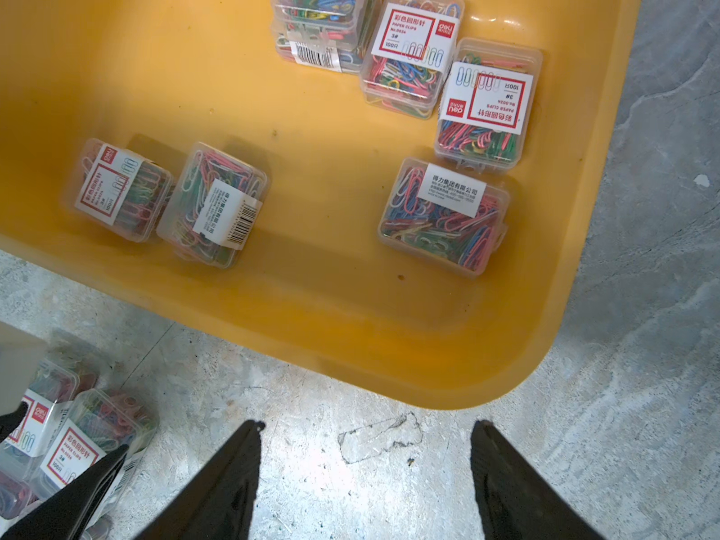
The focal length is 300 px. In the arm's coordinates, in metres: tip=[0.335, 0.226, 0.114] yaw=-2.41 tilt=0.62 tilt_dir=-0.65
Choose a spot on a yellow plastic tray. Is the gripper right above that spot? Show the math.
Yellow plastic tray: at (151, 75)
Where the gripper would land: (382, 373)
Error right in the image ≈ -0.185 m
Error up in the image ≈ 0.210 m
Image right, in the arm's axes = (cos(yaw), sin(yaw)) = (cos(-2.41), sin(-2.41)) = (-0.744, -0.668)
Image up, in the arm's axes = (-sin(yaw), cos(yaw)) = (0.668, -0.744)
Move = error right · image right + error up · image up = -0.185 · (-0.744, -0.668) + 0.210 · (0.668, -0.744) = (0.278, -0.033) m
New position = tip + move = (0.335, 0.226) + (0.278, -0.033) = (0.613, 0.193) m
Length of the move = √(0.278² + (-0.033)²) = 0.280 m
Lined up (within 0.02 m)? 0.280 ≥ 0.02, so no
